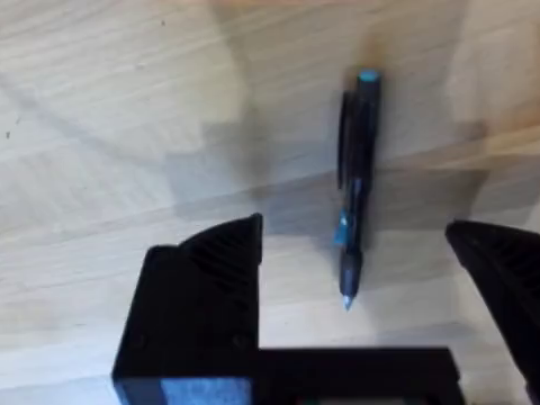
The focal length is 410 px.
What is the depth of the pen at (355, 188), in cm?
19.9
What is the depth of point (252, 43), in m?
0.167
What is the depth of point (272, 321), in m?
0.265
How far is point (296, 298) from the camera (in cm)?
25.3
